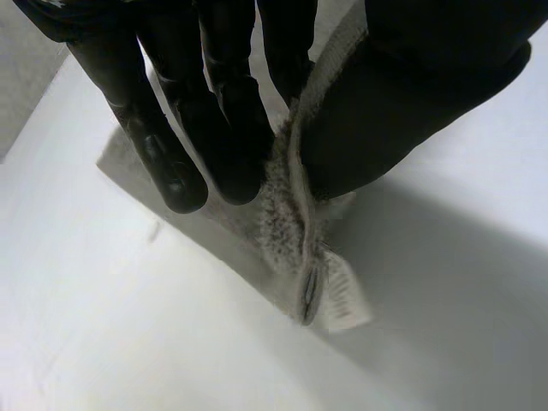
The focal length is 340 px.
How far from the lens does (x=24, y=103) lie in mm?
646

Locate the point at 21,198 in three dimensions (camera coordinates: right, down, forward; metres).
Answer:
(-0.413, -0.017, 0.543)

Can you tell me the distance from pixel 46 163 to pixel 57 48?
0.884 feet

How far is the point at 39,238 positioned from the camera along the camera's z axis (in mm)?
457

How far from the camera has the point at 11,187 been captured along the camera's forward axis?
1.913ft

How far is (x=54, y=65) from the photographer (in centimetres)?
65.1

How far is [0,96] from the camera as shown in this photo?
0.620m

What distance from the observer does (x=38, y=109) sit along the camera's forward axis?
2.114 feet

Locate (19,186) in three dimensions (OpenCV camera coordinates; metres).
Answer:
(-0.434, -0.038, 0.566)

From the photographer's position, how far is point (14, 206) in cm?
54.7

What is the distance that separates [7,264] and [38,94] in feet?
1.167

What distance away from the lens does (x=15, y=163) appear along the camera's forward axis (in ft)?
2.020

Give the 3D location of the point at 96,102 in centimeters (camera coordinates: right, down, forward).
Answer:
(-27.0, -16.1, 50.6)

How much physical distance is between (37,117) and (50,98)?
4.4 centimetres

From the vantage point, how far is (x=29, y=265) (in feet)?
1.469
